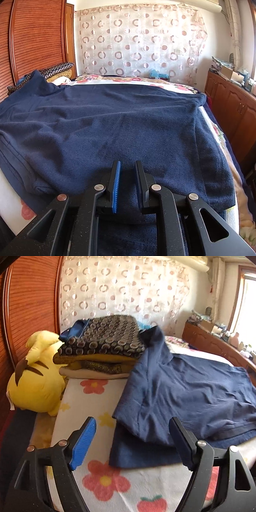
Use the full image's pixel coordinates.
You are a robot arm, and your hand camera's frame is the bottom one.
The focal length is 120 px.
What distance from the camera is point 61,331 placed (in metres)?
1.781

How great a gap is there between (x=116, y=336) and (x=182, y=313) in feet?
7.261

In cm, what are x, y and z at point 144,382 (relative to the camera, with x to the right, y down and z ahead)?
(2.4, -0.2, 17.6)

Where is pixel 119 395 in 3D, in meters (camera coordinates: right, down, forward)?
(-0.016, 0.019, 0.212)

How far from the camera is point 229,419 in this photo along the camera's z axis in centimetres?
17.9

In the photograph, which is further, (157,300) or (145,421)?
(157,300)

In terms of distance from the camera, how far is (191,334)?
182.3 cm

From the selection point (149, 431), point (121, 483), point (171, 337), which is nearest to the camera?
point (121, 483)

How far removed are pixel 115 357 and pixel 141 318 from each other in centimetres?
196.8

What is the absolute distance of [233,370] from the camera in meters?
0.357

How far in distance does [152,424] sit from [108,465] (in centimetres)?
7.7

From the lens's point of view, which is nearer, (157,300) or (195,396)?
(195,396)

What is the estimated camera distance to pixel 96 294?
4.879 feet

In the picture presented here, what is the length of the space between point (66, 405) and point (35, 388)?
0.795 ft

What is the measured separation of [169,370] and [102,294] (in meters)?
1.915

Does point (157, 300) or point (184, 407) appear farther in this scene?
point (157, 300)

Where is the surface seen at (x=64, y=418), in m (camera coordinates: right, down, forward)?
(-0.097, 0.051, 0.162)

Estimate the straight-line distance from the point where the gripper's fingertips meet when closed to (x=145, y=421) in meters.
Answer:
0.029

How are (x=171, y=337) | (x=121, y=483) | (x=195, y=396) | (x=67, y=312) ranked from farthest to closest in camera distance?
(x=67, y=312) > (x=171, y=337) > (x=195, y=396) > (x=121, y=483)

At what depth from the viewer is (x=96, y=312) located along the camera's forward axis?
168.9 centimetres

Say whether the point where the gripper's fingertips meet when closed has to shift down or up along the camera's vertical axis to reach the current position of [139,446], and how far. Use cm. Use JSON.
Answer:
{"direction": "down", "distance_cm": 3.9}

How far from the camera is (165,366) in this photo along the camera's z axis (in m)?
0.284

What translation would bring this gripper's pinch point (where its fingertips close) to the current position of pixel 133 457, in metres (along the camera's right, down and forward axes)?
(0.002, 0.049, -0.002)

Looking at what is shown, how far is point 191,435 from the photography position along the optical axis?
7.7cm

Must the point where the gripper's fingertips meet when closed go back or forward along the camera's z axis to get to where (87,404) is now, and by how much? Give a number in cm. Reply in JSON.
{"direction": "forward", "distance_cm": 5.8}

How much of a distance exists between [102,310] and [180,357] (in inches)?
71.99

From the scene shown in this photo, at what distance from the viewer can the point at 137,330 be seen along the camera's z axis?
0.298 metres
